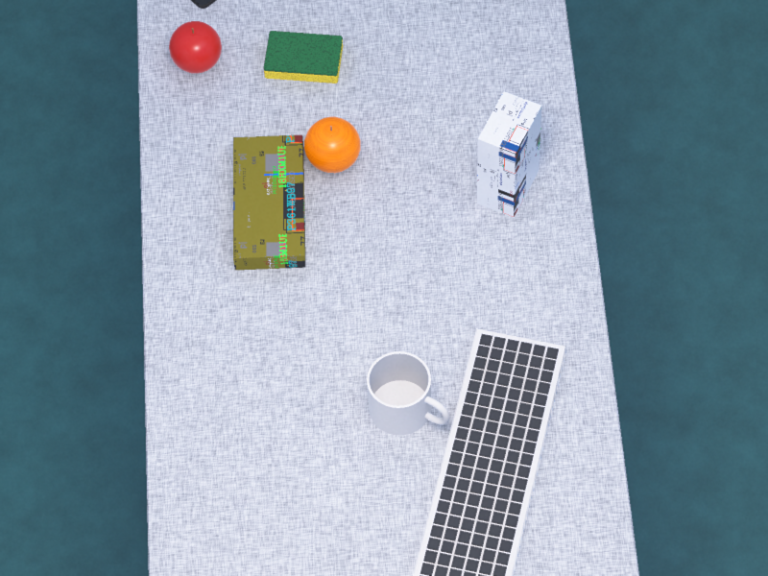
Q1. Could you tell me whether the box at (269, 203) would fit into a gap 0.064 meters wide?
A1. nope

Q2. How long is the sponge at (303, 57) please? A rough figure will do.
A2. about 0.1 meters

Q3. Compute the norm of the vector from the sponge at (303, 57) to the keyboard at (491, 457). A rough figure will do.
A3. about 0.7 meters

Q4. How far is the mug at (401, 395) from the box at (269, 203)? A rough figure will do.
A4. about 0.4 meters

